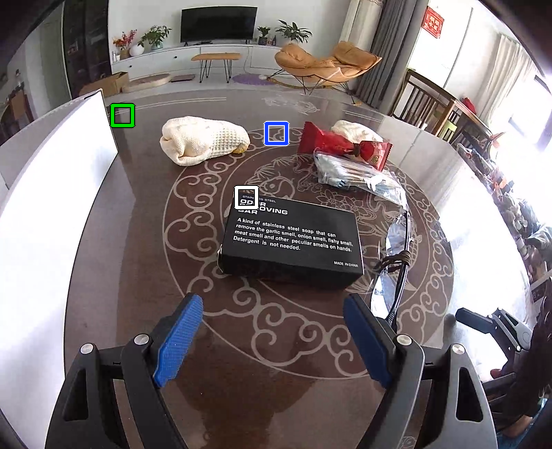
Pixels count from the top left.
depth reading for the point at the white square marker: 161 millimeters.
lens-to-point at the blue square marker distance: 284 millimeters.
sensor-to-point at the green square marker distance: 288 millimeters.
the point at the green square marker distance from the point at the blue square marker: 313 millimeters.
